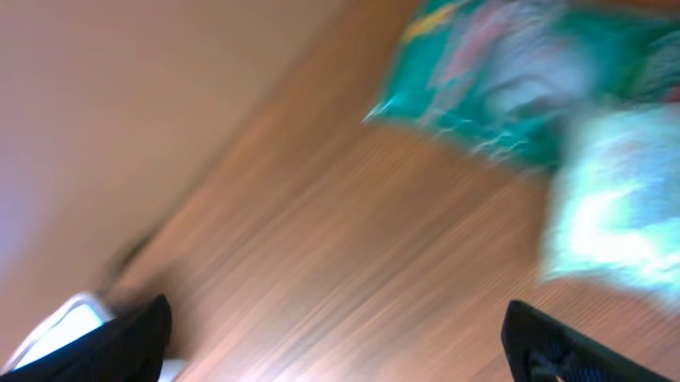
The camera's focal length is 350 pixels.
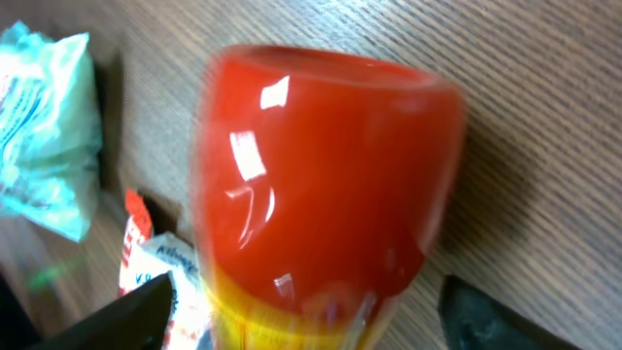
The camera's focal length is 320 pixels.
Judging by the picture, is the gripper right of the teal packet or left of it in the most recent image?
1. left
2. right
2
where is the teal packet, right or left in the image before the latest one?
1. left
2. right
2
